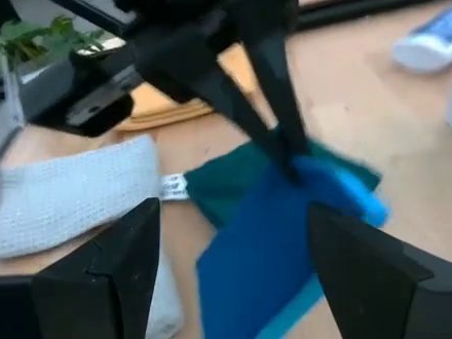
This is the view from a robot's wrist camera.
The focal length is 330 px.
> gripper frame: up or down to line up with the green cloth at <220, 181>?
down
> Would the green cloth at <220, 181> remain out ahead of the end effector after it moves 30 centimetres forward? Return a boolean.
false
